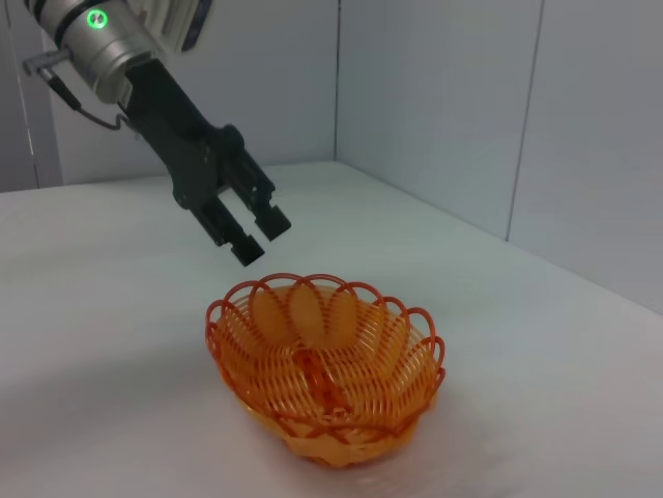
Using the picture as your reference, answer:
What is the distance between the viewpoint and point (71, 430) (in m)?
0.367

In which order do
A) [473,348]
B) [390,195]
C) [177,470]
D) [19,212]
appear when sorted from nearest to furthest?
1. [177,470]
2. [473,348]
3. [19,212]
4. [390,195]

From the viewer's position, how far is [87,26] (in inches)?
13.93

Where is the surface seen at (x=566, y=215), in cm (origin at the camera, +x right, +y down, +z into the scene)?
(21.3, -3.3, 59.1)

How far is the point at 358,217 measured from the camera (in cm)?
73.4

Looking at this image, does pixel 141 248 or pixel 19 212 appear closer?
pixel 141 248

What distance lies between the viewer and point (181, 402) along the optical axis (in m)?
0.394

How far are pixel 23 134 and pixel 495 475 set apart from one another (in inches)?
41.93

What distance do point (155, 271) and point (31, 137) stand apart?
27.38 inches

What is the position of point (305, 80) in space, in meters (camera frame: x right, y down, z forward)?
(-0.049, -0.252, 0.931)

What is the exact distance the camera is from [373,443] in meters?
0.304

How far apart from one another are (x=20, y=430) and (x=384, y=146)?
1.980 feet

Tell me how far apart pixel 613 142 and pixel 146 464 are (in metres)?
0.436

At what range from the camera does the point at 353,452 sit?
0.308 metres

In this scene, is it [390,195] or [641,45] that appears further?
[390,195]

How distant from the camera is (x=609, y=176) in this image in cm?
54.0

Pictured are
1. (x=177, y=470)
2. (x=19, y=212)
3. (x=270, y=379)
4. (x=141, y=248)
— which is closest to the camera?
(x=177, y=470)

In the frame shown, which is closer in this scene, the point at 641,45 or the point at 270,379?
the point at 270,379

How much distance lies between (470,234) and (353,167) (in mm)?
307

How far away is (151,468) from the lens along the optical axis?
33.9 cm

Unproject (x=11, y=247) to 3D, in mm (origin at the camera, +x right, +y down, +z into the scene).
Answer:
(-319, -3, 620)

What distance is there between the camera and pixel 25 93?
1.096 metres

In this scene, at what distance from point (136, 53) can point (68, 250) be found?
1.043 ft
